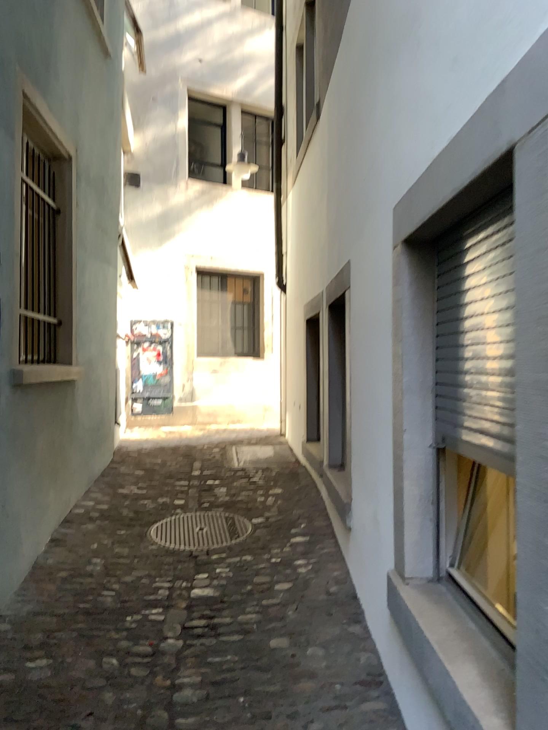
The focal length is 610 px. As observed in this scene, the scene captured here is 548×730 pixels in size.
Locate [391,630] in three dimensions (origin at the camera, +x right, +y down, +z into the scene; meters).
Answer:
(0.42, 0.97, 2.19)

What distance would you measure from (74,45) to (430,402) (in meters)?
4.03

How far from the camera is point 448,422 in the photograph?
1882 millimetres

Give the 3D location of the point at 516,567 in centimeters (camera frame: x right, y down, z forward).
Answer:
(45, 38, 112)

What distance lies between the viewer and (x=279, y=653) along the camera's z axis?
8.22ft

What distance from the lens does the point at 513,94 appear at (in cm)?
112

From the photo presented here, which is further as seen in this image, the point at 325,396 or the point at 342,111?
the point at 325,396

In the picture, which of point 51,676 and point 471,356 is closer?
point 471,356

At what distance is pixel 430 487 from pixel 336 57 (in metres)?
3.05

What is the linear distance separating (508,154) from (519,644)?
3.02 ft

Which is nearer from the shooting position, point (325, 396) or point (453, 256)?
point (453, 256)

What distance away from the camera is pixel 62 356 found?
4242 millimetres

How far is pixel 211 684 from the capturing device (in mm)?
2314

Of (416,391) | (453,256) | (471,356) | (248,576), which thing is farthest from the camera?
(248,576)

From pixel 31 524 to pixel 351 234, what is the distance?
93.4 inches

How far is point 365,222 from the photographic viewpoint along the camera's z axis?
106 inches

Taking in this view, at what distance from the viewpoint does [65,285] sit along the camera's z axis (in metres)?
4.33

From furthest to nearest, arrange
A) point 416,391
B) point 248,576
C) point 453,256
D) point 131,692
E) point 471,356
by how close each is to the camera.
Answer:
point 248,576 → point 131,692 → point 416,391 → point 453,256 → point 471,356

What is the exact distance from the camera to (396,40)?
212 centimetres

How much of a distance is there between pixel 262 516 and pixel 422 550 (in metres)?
2.39

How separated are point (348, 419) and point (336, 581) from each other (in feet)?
2.96

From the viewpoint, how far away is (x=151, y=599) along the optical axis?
9.80ft

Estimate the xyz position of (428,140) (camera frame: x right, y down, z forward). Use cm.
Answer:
(43, -62, 169)
